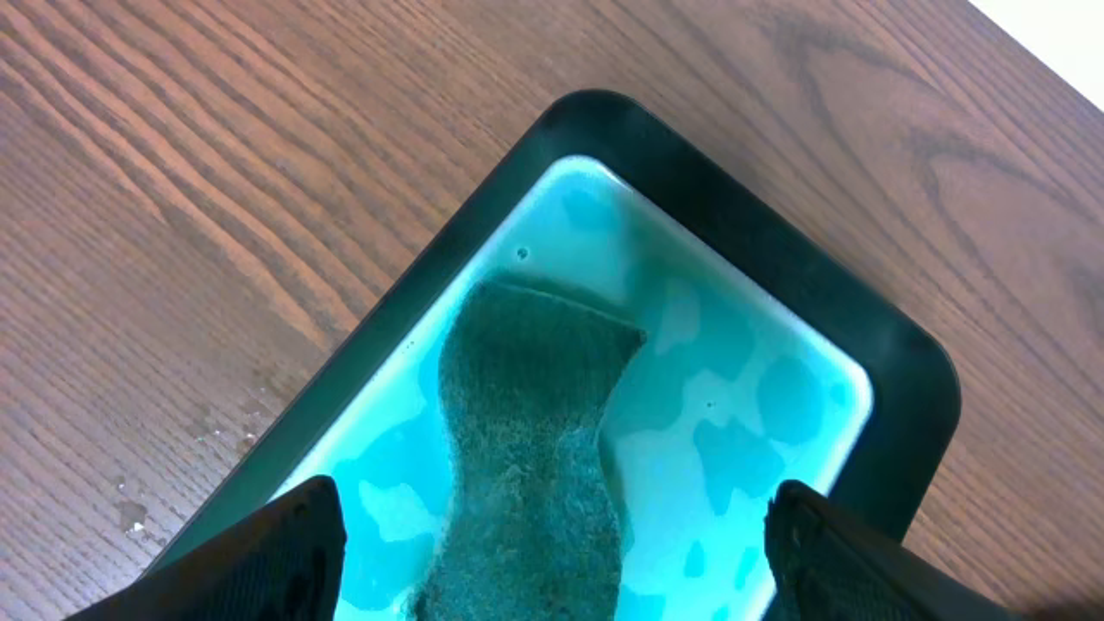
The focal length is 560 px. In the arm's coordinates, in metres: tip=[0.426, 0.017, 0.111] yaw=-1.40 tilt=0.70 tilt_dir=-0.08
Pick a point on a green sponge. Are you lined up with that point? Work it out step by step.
Green sponge: at (539, 352)
Where the gripper would land if lowered vertically: (496, 474)
Offset right in the picture ≈ 0.013 m
Offset up in the picture ≈ 0.039 m
Picture right, in the arm's axes = (cos(yaw), sin(yaw)) = (cos(-1.40), sin(-1.40)) = (0.170, -0.985)
Picture up, in the arm's axes = (-sin(yaw), cos(yaw)) = (0.985, 0.170)
Move = offset right × picture right + offset up × picture up = 0.013 × (0.170, -0.985) + 0.039 × (0.985, 0.170) = (0.041, -0.006) m
Target = tip + move = (0.426, 0.017) + (0.041, -0.006) = (0.467, 0.011) m
Distance to move = √(0.041² + (-0.006)²) = 0.041 m
Lined up (within 0.02 m)? 0.041 ≥ 0.02, so no
